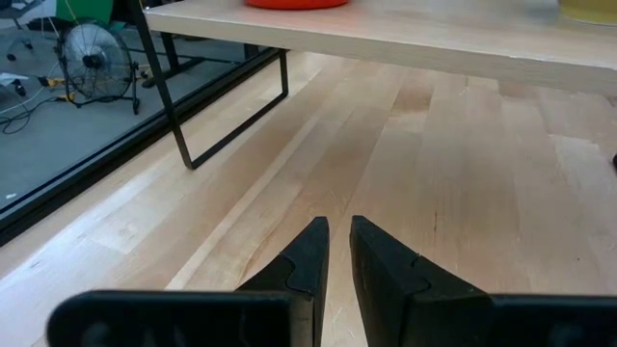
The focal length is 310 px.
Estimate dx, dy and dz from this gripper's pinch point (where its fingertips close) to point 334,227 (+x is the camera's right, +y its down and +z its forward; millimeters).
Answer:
(9, 23, 148)

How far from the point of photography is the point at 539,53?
15.1cm

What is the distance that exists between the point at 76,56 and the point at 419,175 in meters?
3.038

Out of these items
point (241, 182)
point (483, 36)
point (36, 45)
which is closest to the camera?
point (483, 36)

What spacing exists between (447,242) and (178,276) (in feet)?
0.670

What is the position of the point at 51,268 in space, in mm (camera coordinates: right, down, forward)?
(-192, 68, 228)

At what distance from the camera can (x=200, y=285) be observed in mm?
216

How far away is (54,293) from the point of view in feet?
0.695

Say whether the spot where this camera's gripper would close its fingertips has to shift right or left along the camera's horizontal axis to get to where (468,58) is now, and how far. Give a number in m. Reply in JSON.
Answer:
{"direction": "right", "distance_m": 0.069}

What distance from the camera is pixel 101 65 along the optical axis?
244.2 centimetres

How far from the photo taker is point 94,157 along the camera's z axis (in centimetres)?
31.9

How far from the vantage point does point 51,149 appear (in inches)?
62.13

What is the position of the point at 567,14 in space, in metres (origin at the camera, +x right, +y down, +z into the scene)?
(0.167, -0.106, 0.202)

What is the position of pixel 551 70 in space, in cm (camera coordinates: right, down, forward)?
(11.3, -5.0, 14.5)

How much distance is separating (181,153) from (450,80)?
42.9 cm

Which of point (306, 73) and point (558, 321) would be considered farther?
point (306, 73)

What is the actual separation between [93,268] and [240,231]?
10.9 cm

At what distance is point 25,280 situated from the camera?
220mm

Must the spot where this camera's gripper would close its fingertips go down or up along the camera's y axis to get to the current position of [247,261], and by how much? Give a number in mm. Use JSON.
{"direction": "down", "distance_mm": 44}

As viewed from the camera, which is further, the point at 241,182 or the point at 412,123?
the point at 412,123

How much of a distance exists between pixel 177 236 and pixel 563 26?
0.306m

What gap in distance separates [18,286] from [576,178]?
48.1 cm

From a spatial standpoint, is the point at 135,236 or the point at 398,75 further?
the point at 398,75

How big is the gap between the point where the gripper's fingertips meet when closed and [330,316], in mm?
112

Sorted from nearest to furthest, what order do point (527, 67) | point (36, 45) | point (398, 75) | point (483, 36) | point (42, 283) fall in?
point (527, 67), point (483, 36), point (42, 283), point (398, 75), point (36, 45)

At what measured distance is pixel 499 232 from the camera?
0.824 feet

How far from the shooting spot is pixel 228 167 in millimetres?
325
